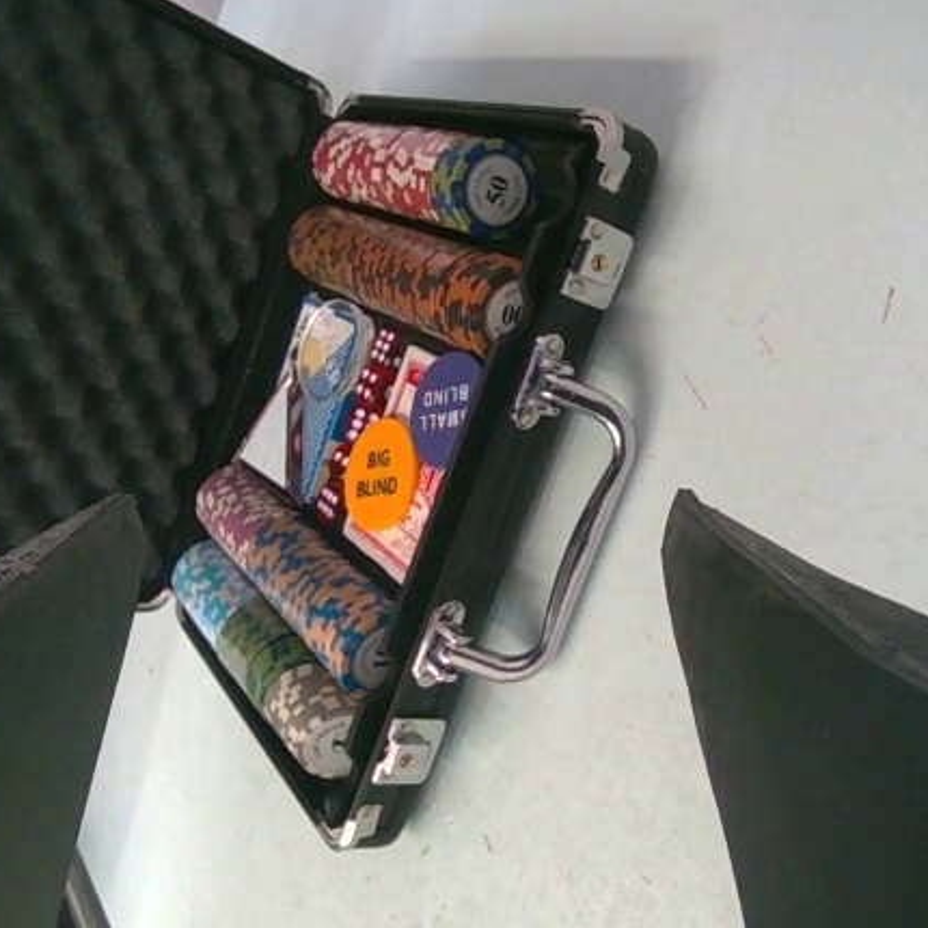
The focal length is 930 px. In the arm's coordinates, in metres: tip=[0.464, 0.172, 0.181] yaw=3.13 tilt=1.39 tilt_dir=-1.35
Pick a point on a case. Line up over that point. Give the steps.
Case: at (74, 193)
Spot straight below the gripper: (903, 620)
Error right in the image ≈ -0.255 m
Error up in the image ≈ 0.211 m
Image right, in the arm's axes = (cos(yaw), sin(yaw)) = (cos(3.13), sin(3.13)) = (-1.000, 0.012)
Image up, in the arm's axes = (-sin(yaw), cos(yaw)) = (-0.012, -1.000)
Move = error right · image right + error up · image up = -0.255 · (-1.000, 0.012) + 0.211 · (-0.012, -1.000) = (0.252, -0.214) m
Goal = tip + move = (0.464, 0.172) + (0.252, -0.214) = (0.716, -0.042) m
Length of the move = √(0.252² + (-0.214)²) = 0.331 m
Lined up before moving (within 0.02 m)? 0.331 ≥ 0.02, so no
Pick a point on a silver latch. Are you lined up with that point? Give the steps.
Silver latch: at (411, 745)
Spot straight below the gripper: (903, 620)
Error right in the image ≈ -0.177 m
Error up in the image ≈ -0.025 m
Image right, in the arm's axes = (cos(yaw), sin(yaw)) = (cos(3.13), sin(3.13)) = (-1.000, 0.012)
Image up, in the arm's axes = (-sin(yaw), cos(yaw)) = (-0.012, -1.000)
Move = error right · image right + error up · image up = -0.177 · (-1.000, 0.012) + (-0.025) · (-0.012, -1.000) = (0.177, 0.023) m
Goal = tip + move = (0.464, 0.172) + (0.177, 0.023) = (0.641, 0.195) m
Length of the move = √(0.177² + 0.023²) = 0.178 m
Lined up (within 0.02 m)? 0.178 ≥ 0.02, so no
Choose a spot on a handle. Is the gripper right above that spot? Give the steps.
Handle: at (449, 657)
Spot straight below the gripper: (903, 620)
Error right in the image ≈ -0.150 m
Error up in the image ≈ 0.004 m
Image right, in the arm's axes = (cos(yaw), sin(yaw)) = (cos(3.13), sin(3.13)) = (-1.000, 0.012)
Image up, in the arm's axes = (-sin(yaw), cos(yaw)) = (-0.012, -1.000)
Move = error right · image right + error up · image up = -0.150 · (-1.000, 0.012) + 0.004 · (-0.012, -1.000) = (0.150, -0.006) m
Goal = tip + move = (0.464, 0.172) + (0.150, -0.006) = (0.614, 0.166) m
Length of the move = √(0.150² + (-0.006)²) = 0.150 m
Lined up (within 0.02 m)? 0.150 ≥ 0.02, so no
